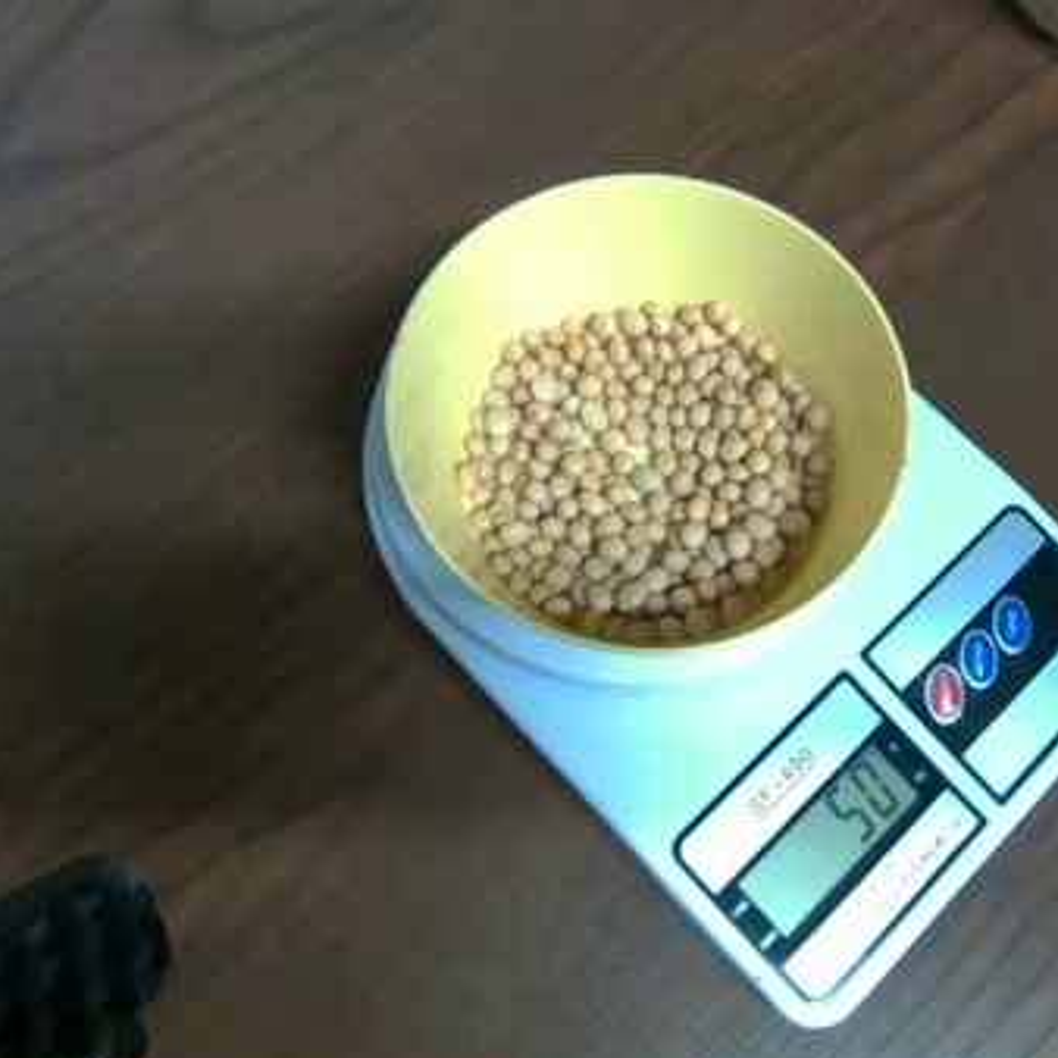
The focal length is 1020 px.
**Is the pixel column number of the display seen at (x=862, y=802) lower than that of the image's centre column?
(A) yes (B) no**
B

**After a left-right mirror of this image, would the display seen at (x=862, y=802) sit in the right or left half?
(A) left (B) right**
A

